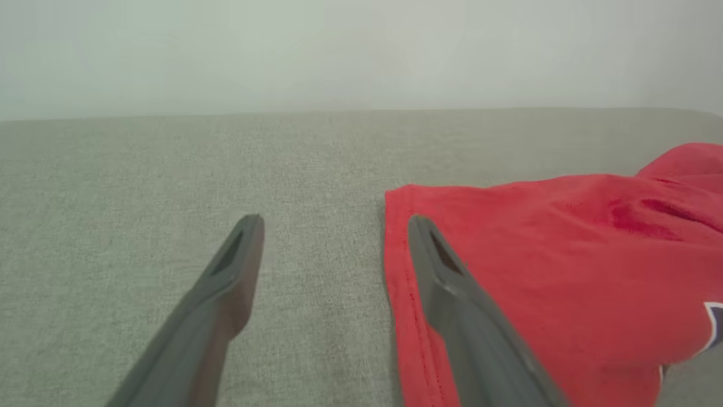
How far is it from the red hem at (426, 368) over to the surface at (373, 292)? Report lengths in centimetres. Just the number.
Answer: 4.8
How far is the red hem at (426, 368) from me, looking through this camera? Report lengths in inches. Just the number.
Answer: 6.4
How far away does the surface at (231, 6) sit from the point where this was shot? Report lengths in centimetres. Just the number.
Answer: 41.6
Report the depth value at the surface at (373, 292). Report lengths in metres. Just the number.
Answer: 0.195
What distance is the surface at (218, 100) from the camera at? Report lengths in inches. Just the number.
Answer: 18.9
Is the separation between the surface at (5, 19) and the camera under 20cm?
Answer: No
